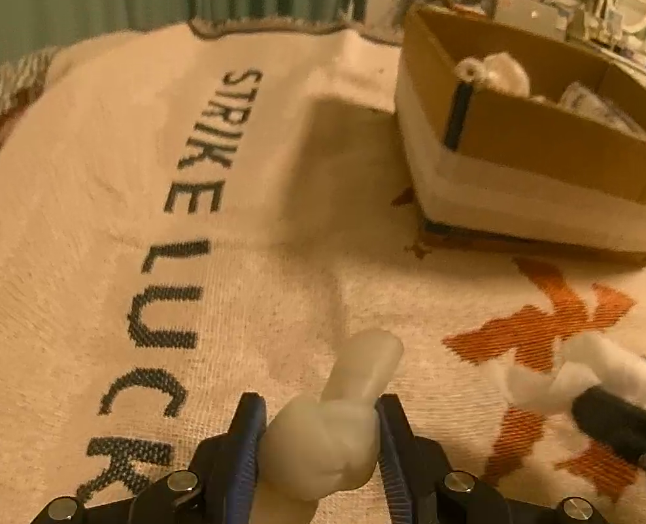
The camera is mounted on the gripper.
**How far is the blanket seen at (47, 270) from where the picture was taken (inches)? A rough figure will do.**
7

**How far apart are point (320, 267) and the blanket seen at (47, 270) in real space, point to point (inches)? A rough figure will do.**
6

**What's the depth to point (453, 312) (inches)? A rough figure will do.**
8

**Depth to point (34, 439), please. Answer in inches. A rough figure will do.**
5

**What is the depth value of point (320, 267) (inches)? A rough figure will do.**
9

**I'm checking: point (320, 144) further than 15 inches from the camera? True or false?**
false

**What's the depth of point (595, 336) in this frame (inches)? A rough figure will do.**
5

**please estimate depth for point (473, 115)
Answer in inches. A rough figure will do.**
7

